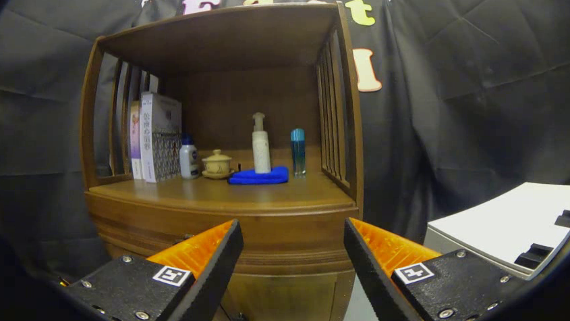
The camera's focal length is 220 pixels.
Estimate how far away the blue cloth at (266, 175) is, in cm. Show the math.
Actual span ≈ 14.2 cm
Edges: (230, 177), (288, 174)
Span in the image = sqrt((288 - 230)^2 + (177 - 174)^2) = 58 px
Depth = focal length * actual span / span in the image = 220 * 14.2 / 58 = 53.9 cm
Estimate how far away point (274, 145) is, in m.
0.689
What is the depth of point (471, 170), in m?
0.672
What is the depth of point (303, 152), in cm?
59.7
